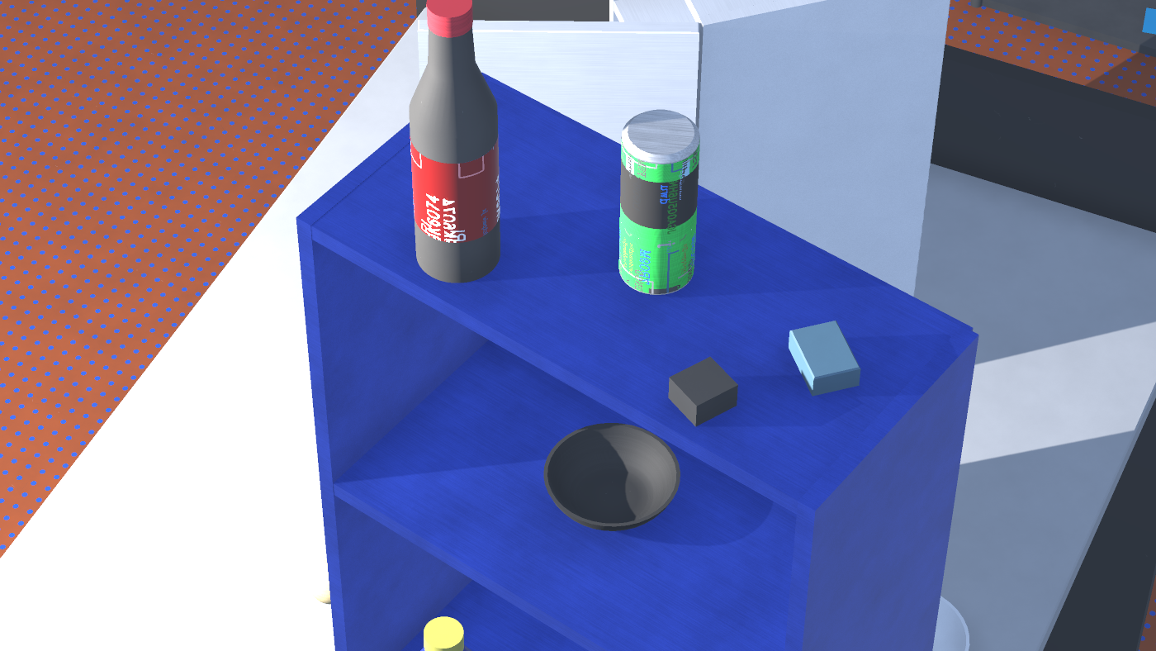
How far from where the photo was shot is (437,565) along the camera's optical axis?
8.390 ft

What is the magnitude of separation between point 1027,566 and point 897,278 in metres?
0.29

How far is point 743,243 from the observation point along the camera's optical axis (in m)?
2.12

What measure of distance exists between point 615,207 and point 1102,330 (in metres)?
0.87

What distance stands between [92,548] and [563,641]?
43.9 cm

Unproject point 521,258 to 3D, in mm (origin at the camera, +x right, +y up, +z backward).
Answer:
(-40, 47, -2108)

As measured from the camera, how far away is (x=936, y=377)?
6.660ft

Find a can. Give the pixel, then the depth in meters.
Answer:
(658, 201), 2.012 meters

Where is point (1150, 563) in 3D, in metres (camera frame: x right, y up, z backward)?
(0.633, -0.263, -3.286)

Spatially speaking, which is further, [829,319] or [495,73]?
[495,73]

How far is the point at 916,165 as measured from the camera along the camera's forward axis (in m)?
2.62

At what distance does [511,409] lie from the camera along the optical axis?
2389mm

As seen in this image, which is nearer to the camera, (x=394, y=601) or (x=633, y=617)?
(x=633, y=617)

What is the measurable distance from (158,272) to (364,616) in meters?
1.63

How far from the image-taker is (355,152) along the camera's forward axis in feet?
9.94

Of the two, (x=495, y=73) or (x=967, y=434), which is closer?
(x=495, y=73)

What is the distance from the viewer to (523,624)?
259.6cm

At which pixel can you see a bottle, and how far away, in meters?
(454, 153), 2.001 meters

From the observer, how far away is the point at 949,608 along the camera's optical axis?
2.59 m
